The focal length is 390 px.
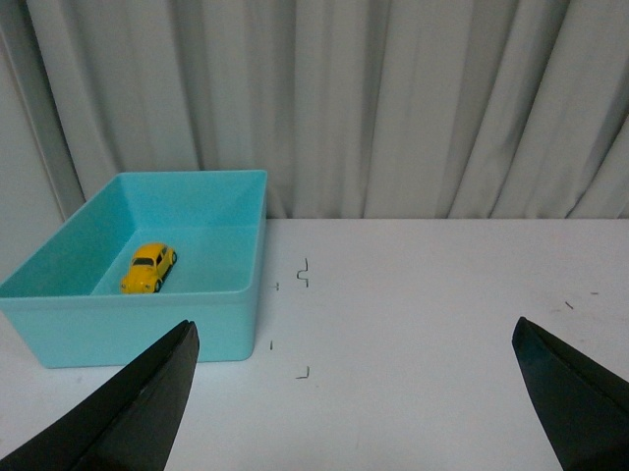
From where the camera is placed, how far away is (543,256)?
2.141 feet

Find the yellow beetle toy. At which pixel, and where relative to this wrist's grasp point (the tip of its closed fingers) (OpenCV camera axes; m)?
(148,268), offset (-0.218, 0.013, 0.394)

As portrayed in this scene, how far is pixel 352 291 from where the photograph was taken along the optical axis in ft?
1.772

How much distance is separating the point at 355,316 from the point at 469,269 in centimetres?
23.9

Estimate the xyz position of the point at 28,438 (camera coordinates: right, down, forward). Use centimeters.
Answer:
(-25.3, 17.4, 34.4)

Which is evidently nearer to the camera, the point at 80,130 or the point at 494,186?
the point at 80,130

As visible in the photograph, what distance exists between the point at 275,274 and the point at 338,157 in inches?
7.67

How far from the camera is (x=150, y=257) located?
1.679 feet

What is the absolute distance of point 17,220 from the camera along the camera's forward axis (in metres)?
0.565

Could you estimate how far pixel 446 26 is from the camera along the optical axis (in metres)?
0.482

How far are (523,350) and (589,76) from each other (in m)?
0.588

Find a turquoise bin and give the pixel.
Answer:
(148, 335)

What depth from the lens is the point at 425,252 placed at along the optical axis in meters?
0.652

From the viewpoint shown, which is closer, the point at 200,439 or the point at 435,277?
the point at 200,439

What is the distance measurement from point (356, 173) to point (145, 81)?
313 millimetres

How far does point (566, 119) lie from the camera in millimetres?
554

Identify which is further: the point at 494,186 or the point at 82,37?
the point at 494,186

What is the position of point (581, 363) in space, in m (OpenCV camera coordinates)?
(0.056, 0.026, 0.081)

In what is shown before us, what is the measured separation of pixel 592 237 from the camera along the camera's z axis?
26.25 inches
